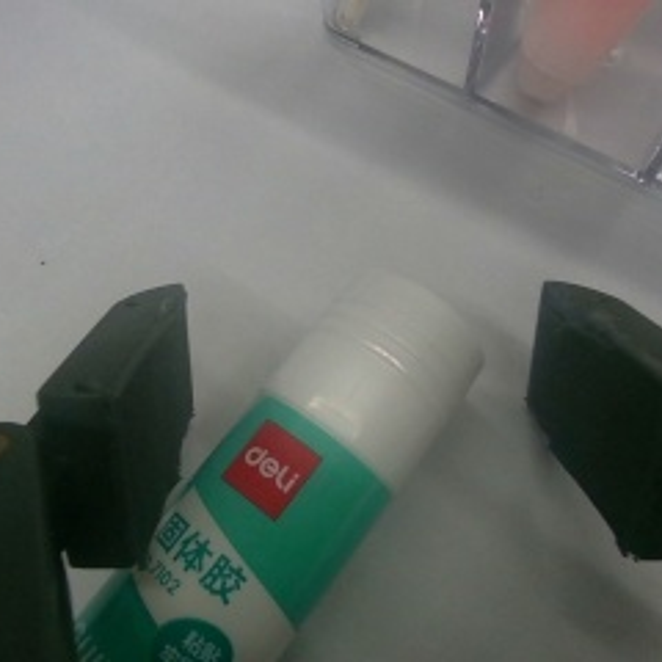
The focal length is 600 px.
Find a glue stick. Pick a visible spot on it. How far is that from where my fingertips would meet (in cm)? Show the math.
Where the fingertips would meet: pixel (366, 365), depth ≈ 11.2 cm
Glue stick: pixel (266, 525), depth ≈ 7.5 cm
Forward = object depth - fingertip depth = 7.5 - 11.2 = -3.7 cm
Right of the fingertips ≈ -1.5 cm
Down from the fingertips ≈ 1.8 cm
Distance = √(forward² + right² + down²) = √((-3.7)² + (-1.5)² + 1.8²) = 4.4 cm
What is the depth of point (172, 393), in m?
0.081
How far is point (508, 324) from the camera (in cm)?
11.1
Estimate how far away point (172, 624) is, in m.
0.071
